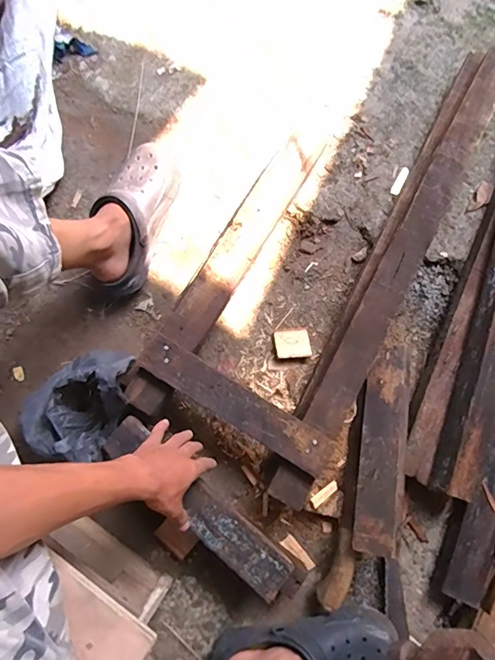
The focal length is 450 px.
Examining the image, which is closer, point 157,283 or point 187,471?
point 187,471

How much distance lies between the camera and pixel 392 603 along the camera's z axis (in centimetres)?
68.7

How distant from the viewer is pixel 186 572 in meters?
0.707

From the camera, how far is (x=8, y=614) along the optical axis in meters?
0.376

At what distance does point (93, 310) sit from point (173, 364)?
239 mm

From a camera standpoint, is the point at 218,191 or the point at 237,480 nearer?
the point at 237,480

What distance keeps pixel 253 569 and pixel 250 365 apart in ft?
1.048

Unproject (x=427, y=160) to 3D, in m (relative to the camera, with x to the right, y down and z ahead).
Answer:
(0.321, -0.301, 0.793)

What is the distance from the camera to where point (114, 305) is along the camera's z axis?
0.820m

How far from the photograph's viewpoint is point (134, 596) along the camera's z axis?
24.95 inches

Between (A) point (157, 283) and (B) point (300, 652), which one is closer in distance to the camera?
(B) point (300, 652)

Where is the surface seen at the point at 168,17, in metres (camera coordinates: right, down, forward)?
(-0.189, -0.742, 1.057)

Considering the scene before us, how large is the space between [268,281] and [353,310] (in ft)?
0.571

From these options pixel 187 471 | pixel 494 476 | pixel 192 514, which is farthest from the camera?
pixel 494 476

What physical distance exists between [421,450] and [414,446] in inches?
0.73

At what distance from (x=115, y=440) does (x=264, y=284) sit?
0.373 m

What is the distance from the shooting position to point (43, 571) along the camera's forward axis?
0.422m

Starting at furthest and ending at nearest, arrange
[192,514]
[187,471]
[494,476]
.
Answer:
[494,476]
[192,514]
[187,471]

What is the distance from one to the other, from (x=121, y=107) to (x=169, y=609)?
2.984 ft

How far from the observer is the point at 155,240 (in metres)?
0.801

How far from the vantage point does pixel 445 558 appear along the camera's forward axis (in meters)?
0.693

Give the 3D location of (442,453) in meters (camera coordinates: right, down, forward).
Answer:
(0.301, 0.191, 0.687)

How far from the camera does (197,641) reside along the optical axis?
0.689 meters
